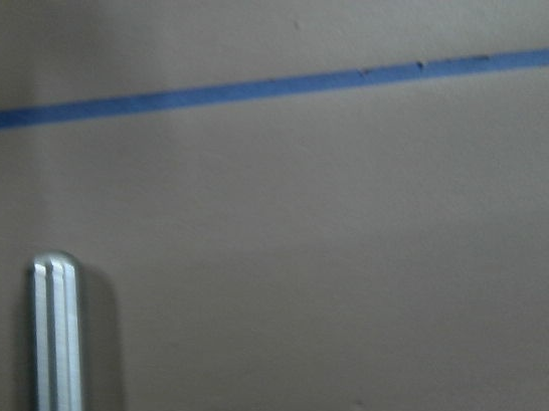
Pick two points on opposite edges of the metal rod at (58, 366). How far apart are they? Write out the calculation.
Physical span ≈ 1.9 cm
Endpoints: (35, 368), (80, 366)
Span in the image = √((80 − 35)² + (368 − 366)²) = 45 px
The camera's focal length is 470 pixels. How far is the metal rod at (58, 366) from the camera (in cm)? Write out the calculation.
Depth = focal length × physical span / span in the image = 470 × 1.9 / 45 = 19.8 cm
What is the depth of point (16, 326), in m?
0.213
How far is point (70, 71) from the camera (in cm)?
23.2
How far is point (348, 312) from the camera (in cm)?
21.9
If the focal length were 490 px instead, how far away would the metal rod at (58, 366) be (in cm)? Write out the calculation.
Depth = focal length × physical span / span in the image = 490 × 1.9 / 45 = 20.7 cm
